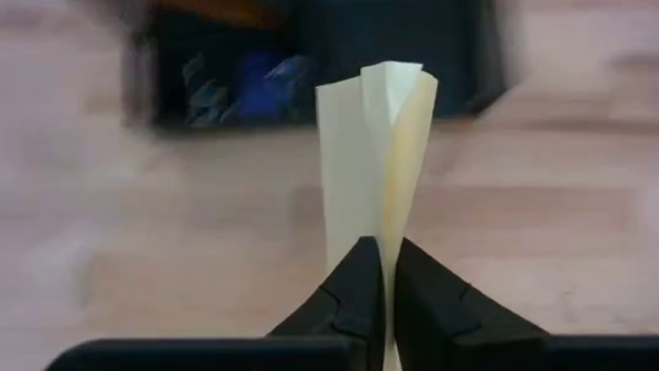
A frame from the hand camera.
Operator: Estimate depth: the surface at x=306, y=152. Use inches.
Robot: The surface at x=306, y=152 sits about 10.0 inches away.
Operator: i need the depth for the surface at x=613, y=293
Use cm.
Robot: Its depth is about 23.7 centimeters.
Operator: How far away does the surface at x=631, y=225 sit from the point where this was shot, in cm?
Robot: Close to 23.9 centimeters.
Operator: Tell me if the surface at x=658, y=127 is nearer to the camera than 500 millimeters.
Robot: Yes.
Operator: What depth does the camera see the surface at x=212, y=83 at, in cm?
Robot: 24.7 centimeters or so.
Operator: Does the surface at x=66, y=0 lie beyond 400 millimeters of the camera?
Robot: No.
